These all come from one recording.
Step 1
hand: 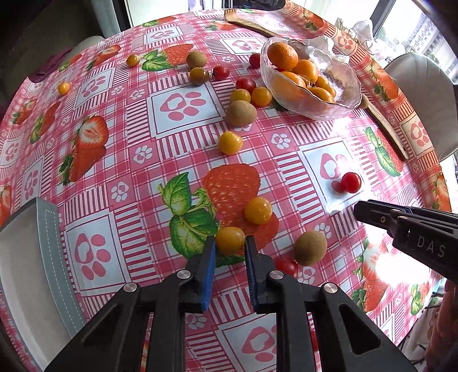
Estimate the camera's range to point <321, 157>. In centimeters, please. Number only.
16.1
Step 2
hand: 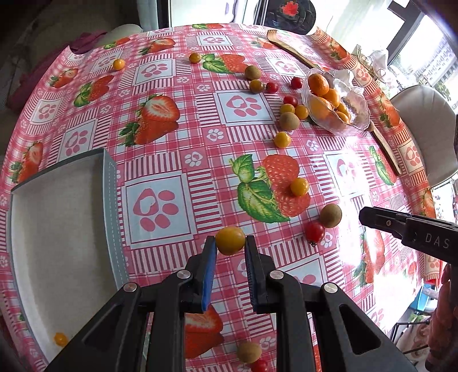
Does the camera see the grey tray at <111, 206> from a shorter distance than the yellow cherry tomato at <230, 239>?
Nope
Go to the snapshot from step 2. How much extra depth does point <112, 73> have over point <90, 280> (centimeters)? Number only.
9.7
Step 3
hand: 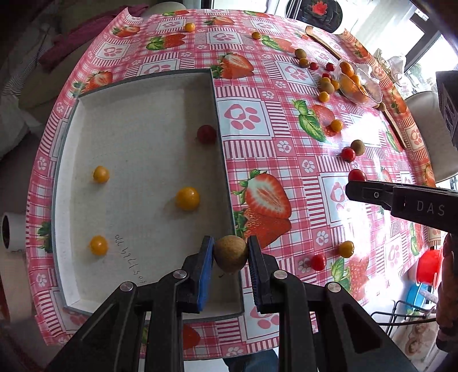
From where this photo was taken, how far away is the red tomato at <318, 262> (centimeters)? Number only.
17.6
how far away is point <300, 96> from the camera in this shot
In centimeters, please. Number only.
24.8
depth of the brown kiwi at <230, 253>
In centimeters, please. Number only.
10.9
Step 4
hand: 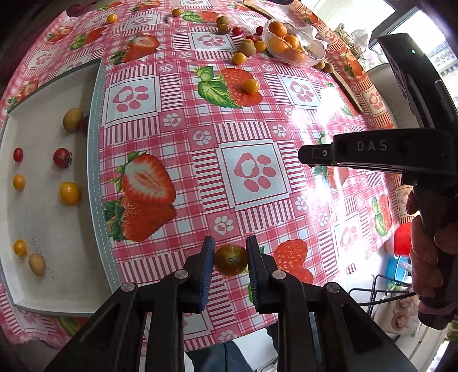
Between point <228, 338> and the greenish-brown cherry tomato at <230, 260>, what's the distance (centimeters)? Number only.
11.7
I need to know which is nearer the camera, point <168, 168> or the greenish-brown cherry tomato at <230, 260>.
greenish-brown cherry tomato at <230, 260>
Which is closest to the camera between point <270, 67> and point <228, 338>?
point <228, 338>
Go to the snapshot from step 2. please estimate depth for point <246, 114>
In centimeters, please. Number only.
21.9
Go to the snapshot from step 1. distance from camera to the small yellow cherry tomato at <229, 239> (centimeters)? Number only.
11.4
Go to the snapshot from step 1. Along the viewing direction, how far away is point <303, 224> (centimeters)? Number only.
14.1
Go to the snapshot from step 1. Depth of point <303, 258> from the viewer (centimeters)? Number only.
11.6
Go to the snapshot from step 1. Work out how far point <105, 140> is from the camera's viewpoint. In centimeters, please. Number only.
15.0
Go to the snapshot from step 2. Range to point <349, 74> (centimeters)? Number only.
23.7
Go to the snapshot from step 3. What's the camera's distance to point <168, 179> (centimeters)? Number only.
18.5
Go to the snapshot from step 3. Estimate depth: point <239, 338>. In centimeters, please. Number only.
15.5
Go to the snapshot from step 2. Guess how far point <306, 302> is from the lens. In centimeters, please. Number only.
6.0
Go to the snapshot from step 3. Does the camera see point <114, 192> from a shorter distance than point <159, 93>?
Yep
